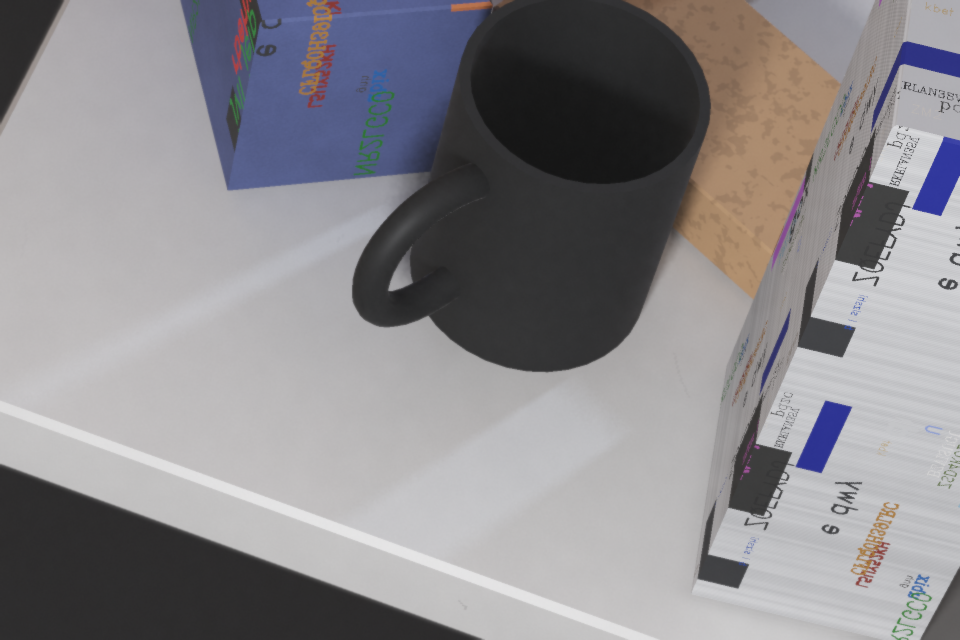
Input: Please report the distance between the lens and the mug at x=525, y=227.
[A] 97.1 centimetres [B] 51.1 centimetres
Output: [A] 97.1 centimetres
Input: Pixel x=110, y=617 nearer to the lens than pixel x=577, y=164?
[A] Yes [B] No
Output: [B] No
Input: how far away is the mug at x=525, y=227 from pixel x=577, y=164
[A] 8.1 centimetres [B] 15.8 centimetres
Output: [A] 8.1 centimetres
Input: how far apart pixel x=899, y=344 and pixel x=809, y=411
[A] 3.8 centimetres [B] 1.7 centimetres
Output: [A] 3.8 centimetres
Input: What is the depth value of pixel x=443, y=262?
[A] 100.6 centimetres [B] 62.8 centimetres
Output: [A] 100.6 centimetres
